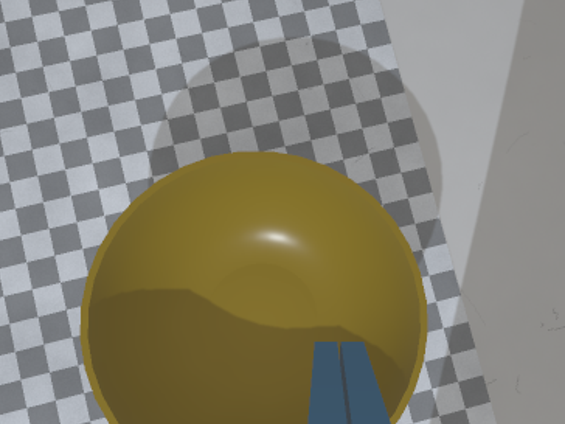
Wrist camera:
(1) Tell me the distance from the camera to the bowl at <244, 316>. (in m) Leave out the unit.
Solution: 0.285
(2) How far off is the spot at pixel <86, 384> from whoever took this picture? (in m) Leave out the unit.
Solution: 0.283
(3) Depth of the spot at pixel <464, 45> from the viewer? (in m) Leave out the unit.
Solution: 0.313
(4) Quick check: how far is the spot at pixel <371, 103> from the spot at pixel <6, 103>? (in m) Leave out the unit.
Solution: 0.180
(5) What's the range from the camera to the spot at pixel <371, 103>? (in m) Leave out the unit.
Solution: 0.307
